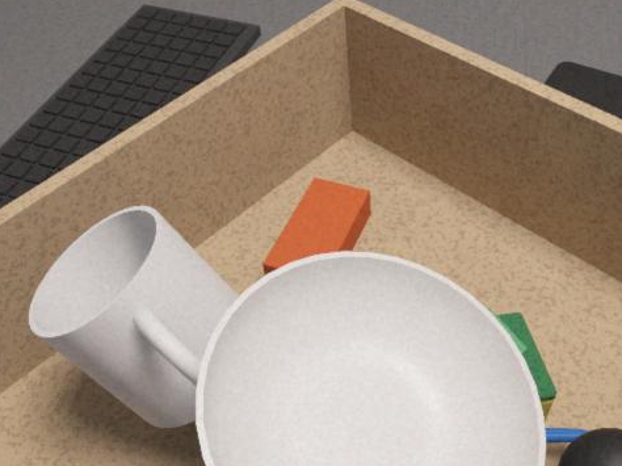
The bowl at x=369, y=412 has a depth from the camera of 38 cm.
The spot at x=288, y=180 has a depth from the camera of 62 cm.
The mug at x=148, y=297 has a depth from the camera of 37 cm.
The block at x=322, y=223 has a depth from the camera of 55 cm.
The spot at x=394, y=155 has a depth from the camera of 62 cm.
